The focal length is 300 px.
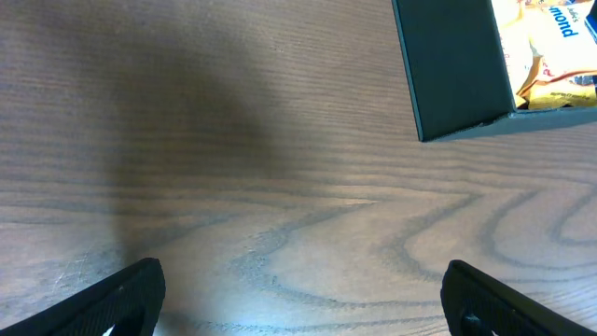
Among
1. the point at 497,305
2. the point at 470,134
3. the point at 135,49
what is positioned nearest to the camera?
the point at 497,305

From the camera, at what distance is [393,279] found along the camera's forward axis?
9.08 inches

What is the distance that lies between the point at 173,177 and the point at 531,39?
0.858 feet

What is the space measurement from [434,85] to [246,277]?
0.199m

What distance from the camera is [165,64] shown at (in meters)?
0.196

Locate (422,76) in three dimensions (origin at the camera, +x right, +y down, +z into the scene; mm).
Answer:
(100, -76, 248)

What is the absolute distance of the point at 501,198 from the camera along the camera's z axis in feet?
0.927

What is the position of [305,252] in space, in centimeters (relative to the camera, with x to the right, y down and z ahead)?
(0.3, 5.8, 21.0)

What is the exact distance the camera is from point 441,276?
24.7 centimetres

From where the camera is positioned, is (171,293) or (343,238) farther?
(343,238)

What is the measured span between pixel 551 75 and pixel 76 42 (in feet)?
1.074

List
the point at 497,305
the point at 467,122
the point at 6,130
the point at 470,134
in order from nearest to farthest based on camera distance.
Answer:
the point at 497,305
the point at 6,130
the point at 467,122
the point at 470,134

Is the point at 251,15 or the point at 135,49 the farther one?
the point at 251,15

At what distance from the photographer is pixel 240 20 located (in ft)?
0.717

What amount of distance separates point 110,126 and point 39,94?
40 millimetres

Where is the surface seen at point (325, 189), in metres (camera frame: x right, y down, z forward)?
(0.018, 0.016, 0.222)

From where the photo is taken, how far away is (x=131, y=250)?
0.175m

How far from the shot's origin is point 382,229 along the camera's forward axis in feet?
0.768

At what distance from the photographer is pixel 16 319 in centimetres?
15.4

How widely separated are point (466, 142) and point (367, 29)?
13.6 centimetres

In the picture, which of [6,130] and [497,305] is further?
[6,130]

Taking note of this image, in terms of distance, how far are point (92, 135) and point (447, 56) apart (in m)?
0.244

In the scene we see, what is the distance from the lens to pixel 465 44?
208 millimetres
